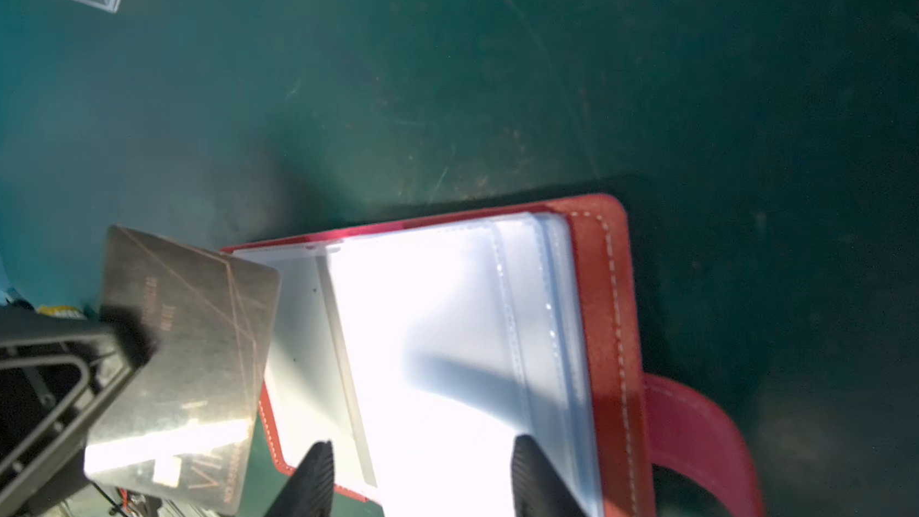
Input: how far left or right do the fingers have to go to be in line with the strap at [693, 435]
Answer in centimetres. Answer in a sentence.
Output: The left/right gap between the gripper fingers and the strap at [693, 435] measures 5.7 cm right.
